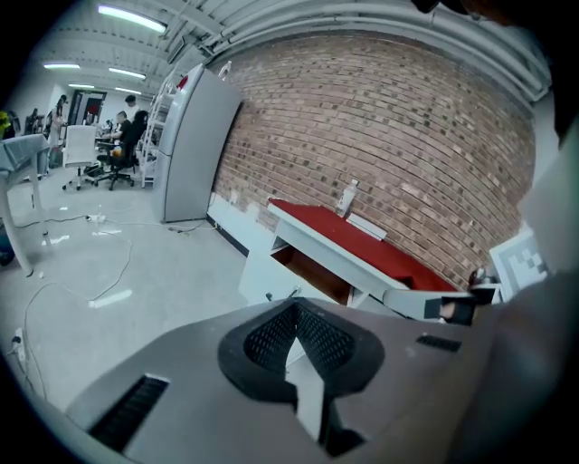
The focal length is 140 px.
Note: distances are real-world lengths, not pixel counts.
line length pixel x=194, y=184 to pixel x=185, y=316:
121.4 centimetres.
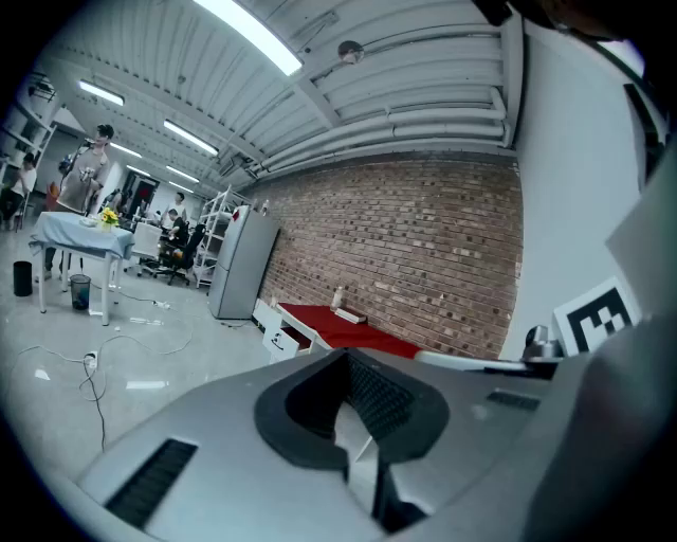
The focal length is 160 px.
line length pixel x=274, y=177 to pixel x=426, y=239:
313.3 centimetres.
